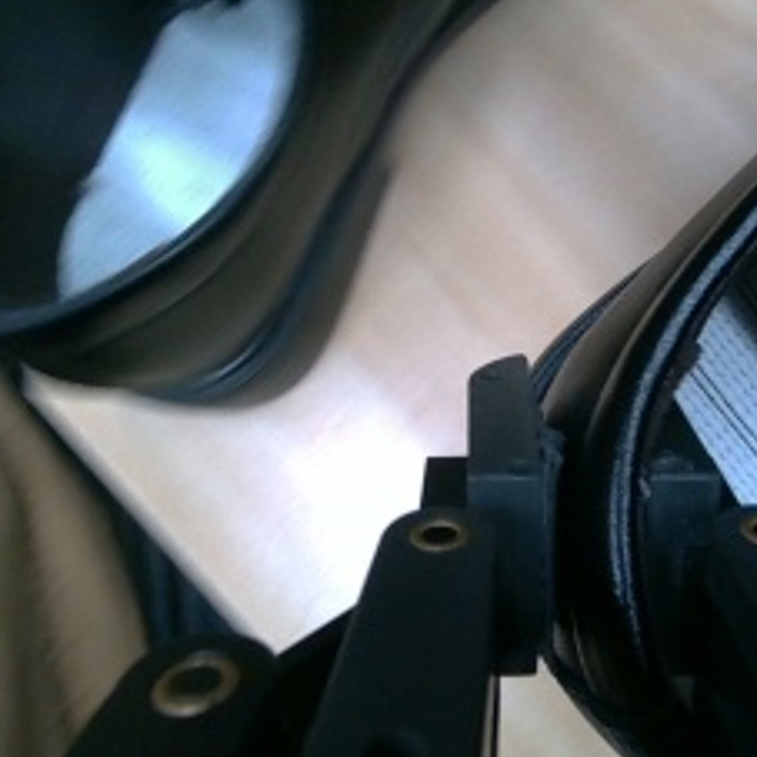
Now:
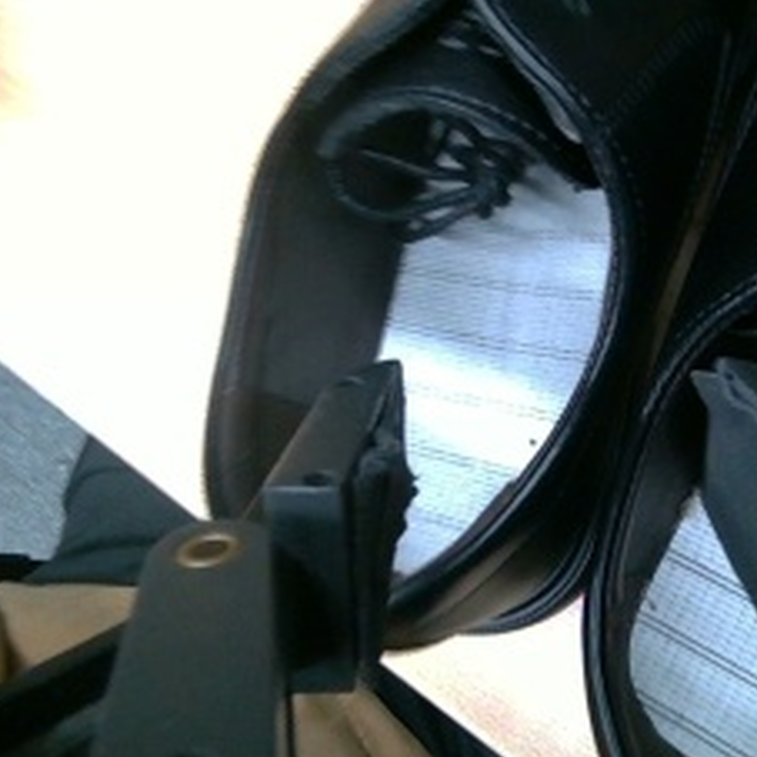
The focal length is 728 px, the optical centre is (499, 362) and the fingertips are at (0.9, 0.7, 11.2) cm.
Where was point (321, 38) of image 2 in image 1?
out of view
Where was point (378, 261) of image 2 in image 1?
[128, 34]
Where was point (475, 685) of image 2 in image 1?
[164, 470]
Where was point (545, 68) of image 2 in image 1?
out of view
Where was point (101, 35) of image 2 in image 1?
out of view
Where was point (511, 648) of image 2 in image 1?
[210, 442]
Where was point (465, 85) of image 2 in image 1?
out of view
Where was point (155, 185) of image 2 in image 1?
out of view
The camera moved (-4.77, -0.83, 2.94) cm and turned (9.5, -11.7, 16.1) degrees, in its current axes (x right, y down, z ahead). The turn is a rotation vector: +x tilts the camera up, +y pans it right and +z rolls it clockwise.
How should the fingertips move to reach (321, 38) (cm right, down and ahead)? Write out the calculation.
Match in image 1: out of view, so can't triangulate
Estimated depth ≈ 24.6 cm
Right of the camera ≈ -6.0 cm
Down from the camera ≈ -11.1 cm
Offset = (right, down, depth) − fingertips = (-6.0, -11.1, 24.6) − (0.9, 0.7, 11.2) = (-6.9, -11.8, 13.4) cm
Would closing now pinch that exact spot? no
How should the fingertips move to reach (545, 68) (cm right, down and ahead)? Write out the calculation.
Match in image 1: out of view, so can't triangulate
Estimated depth ≈ 13.5 cm
Right of the camera = (x − centre x) × depth / focal length = (545 − 499) × 13.5 / 728 = 0.9 cm
Down from the camera = (y − centre y) × depth / focal length = (68 − 362) × 13.5 / 728 = -5.5 cm
Offset = (right, down, depth) − fingertips = (0.9, -5.5, 13.5) − (0.9, 0.7, 11.2) = (0.0, -6.2, 2.3) cm
Would closing now pinch that exact spot? no
